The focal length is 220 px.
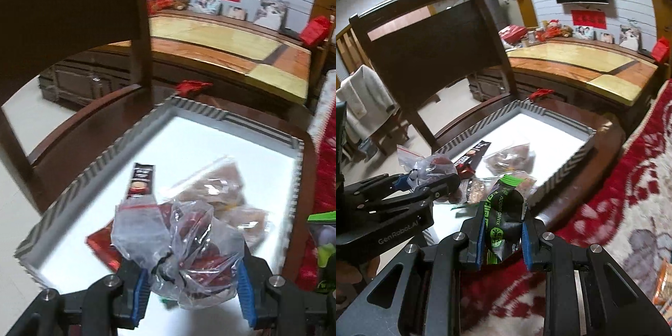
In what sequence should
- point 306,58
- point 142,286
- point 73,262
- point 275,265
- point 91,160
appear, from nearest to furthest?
point 142,286
point 275,265
point 73,262
point 91,160
point 306,58

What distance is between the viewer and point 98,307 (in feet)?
0.201

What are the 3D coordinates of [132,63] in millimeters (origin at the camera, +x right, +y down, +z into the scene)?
(-81, -226, 433)

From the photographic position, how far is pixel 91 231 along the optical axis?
22.0 centimetres

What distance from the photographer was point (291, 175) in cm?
27.3

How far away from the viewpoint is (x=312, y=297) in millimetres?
61

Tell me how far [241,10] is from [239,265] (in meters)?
2.107

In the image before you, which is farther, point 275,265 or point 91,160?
point 91,160

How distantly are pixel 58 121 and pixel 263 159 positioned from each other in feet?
3.710

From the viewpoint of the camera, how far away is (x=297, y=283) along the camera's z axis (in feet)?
0.630

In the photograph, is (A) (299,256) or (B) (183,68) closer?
(A) (299,256)

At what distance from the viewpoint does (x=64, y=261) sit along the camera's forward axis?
0.195 m

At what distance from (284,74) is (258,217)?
1.751 feet

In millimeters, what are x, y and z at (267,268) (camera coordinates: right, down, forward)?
(44, 44, 82)

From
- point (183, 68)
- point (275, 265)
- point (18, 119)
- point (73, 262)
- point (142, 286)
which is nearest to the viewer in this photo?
point (142, 286)

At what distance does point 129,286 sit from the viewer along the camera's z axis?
0.075 metres

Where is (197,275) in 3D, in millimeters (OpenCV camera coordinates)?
(12, 45, 83)

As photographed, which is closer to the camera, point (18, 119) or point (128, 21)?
point (128, 21)

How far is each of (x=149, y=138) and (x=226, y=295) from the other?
10.42 inches

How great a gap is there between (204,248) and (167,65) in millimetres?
640

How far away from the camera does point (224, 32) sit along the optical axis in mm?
891

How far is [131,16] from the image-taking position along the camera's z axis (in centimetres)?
33.5

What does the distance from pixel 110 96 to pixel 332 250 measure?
0.443m
